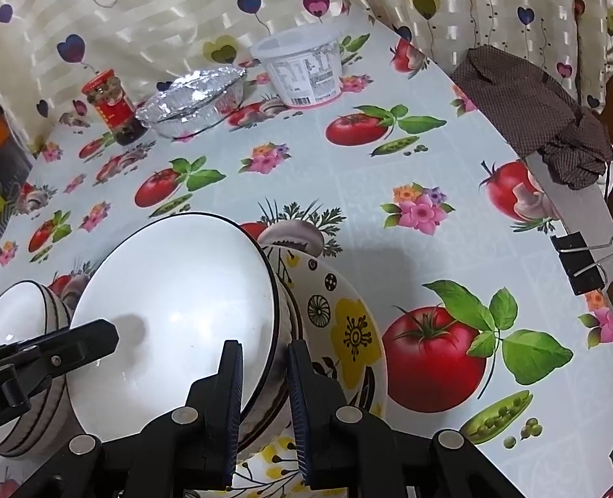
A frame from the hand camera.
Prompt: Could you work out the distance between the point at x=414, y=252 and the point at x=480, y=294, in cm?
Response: Somewhere around 5.8 cm.

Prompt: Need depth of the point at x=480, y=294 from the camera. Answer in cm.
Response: The point at x=480, y=294 sits about 20.1 cm away.

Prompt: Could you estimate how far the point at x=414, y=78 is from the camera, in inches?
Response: It's roughly 14.6 in from the lens.

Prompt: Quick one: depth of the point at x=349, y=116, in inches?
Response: Depth: 14.5 in.

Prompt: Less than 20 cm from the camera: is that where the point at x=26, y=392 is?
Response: yes

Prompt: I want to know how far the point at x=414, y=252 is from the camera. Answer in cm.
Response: 23.5 cm or so.

